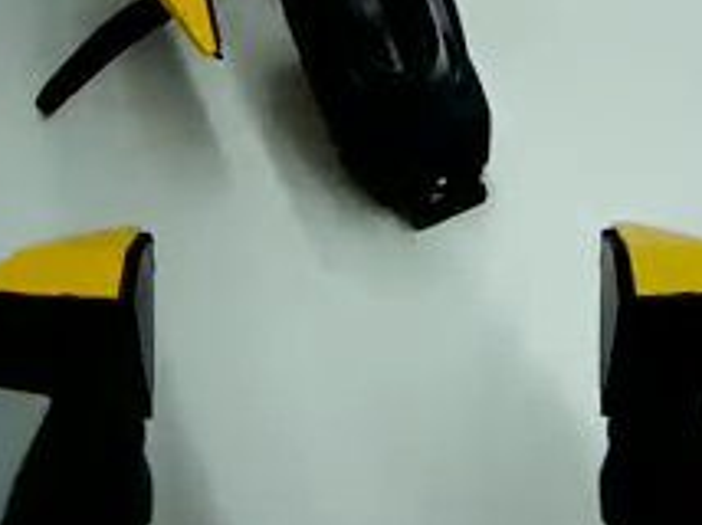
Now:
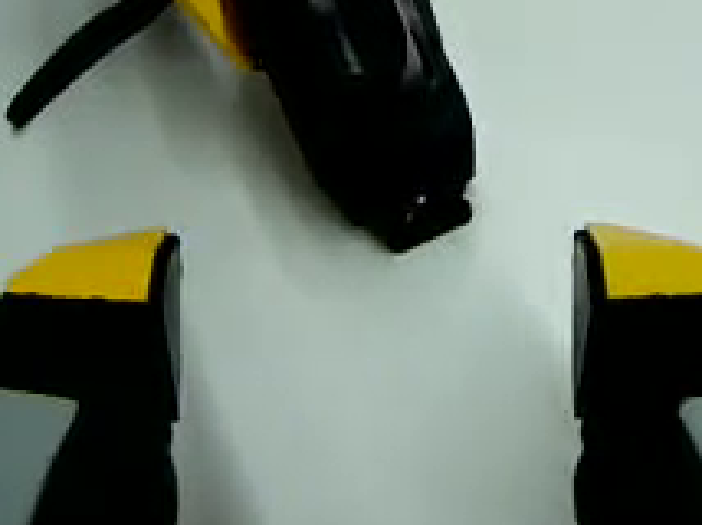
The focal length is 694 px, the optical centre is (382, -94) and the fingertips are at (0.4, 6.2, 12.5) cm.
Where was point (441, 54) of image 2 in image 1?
[463, 49]
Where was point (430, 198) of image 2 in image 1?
[450, 181]
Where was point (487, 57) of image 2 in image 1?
[502, 49]
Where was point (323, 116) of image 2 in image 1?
[353, 108]
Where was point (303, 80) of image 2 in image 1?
[338, 74]
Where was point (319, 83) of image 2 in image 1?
[356, 78]
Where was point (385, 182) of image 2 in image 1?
[414, 173]
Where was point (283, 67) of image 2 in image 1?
[319, 62]
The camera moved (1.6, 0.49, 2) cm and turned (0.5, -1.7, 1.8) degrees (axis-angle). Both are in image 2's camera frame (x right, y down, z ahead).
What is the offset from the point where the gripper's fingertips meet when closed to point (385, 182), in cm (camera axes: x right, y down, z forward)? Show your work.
Match in image 1: (414, 173)
Lens distortion: noticeable, but triangulation still works here
Corrected for the turn = (414, 173) rotated by (-0.5, 1.7, -1.8) degrees = (443, 179)
Shift in x = 443 - 385 = 58 px
Pixels from centre = 443 - 382 = 61 px
Depth = (focal length · move right - pixels from centre · move ahead) / shift = (694 · 1.6 - 61 · 2) / 58 = (1110.4 - 122) / 58 = 988.4 / 58 = 17.0 cm
Right of the camera ≈ 0.1 cm
Down from the camera ≈ 7.2 cm
Offset = (right, down, depth) - fingertips = (0.1, 7.2, 17.0) - (0.4, 6.2, 12.5) = (-0.3, 1.0, 4.5) cm
Is that point where the fingertips would close? no
